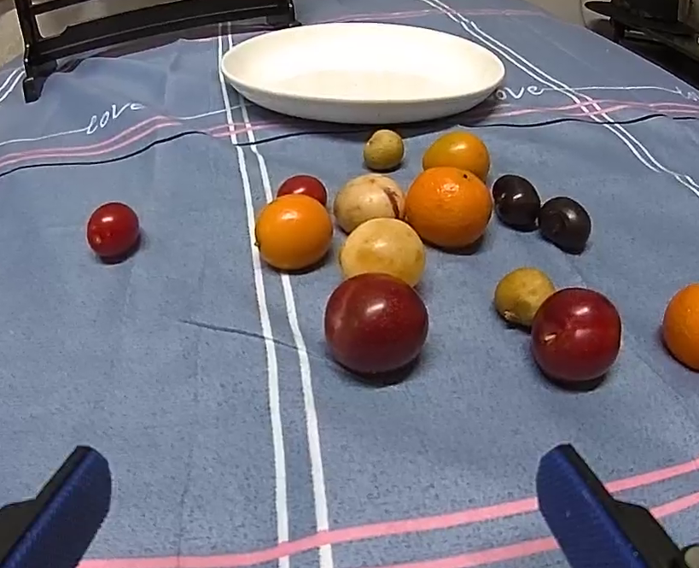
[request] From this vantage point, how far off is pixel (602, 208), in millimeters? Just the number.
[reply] 307
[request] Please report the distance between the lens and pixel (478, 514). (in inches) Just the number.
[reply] 5.8
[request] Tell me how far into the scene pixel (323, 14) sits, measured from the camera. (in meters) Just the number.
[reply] 0.670
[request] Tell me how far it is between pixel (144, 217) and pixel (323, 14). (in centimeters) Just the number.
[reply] 50.5
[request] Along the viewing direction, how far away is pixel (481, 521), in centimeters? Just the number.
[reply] 14.6
